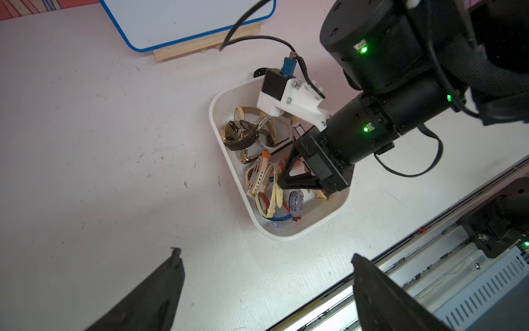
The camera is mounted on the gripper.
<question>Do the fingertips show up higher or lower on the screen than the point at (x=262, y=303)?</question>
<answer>higher</answer>
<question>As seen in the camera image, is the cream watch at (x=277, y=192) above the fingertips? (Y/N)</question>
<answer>Y</answer>
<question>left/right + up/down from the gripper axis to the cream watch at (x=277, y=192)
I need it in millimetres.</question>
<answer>right 18 millimetres, down 71 millimetres</answer>
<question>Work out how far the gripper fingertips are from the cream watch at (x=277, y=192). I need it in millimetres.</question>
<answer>179 millimetres</answer>
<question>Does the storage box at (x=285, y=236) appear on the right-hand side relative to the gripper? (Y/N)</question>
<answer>Y</answer>
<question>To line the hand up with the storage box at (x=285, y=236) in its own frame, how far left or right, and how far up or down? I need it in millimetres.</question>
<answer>right 27 millimetres, down 103 millimetres</answer>
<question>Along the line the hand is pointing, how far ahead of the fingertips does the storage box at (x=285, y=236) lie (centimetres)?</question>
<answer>11.4 centimetres</answer>
